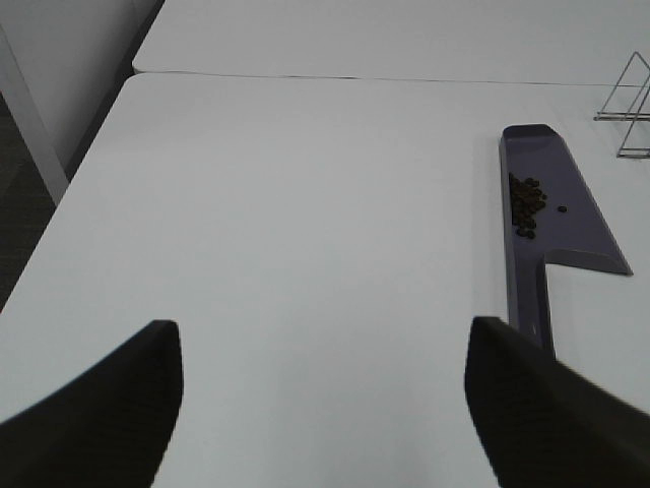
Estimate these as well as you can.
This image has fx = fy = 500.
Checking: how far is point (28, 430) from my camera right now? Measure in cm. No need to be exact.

Looks like 7 centimeters.

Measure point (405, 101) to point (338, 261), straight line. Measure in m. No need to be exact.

Roughly 0.26 meters.

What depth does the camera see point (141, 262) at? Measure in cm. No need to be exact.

45 centimeters, roughly.

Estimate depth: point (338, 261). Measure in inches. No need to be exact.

Its depth is about 18 inches.

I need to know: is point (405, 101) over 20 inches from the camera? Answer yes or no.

Yes

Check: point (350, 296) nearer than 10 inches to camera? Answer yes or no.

No

